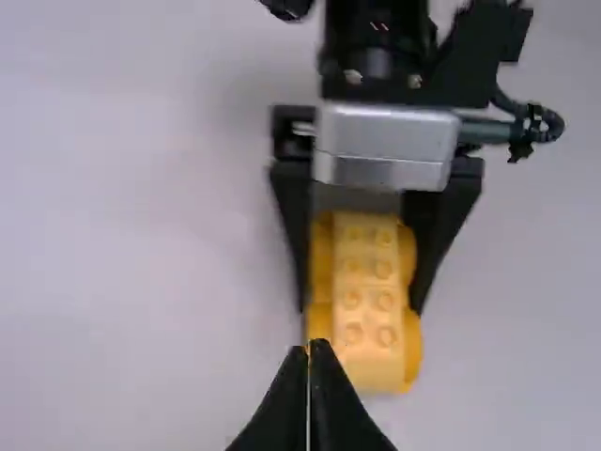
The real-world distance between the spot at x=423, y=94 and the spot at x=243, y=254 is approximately fourteen centimetres.
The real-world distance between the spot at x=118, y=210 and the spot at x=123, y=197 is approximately one centimetre.
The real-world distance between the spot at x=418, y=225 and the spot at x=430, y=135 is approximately seven centimetres.
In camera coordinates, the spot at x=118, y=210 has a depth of twenty-three centimetres.
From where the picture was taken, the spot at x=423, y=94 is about thirteen centimetres away.
